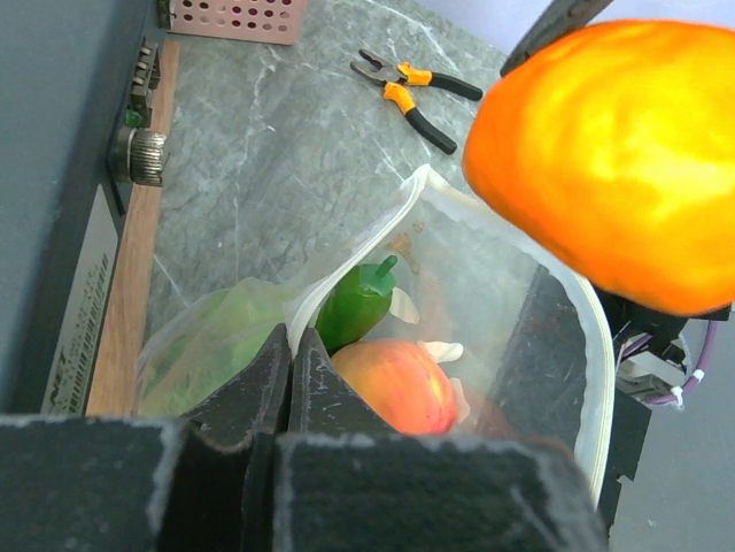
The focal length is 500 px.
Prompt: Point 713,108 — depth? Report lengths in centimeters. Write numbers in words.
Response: ten centimetres

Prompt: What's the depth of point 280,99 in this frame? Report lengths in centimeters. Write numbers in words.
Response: forty-seven centimetres

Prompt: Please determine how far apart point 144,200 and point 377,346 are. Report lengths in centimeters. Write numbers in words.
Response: twenty-four centimetres

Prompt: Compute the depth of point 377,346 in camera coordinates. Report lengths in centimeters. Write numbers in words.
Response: twenty-six centimetres

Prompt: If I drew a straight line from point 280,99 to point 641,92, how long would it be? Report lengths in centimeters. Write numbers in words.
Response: forty-two centimetres

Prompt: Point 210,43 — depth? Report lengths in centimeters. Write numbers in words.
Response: forty-seven centimetres

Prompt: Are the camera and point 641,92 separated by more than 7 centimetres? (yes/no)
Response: yes

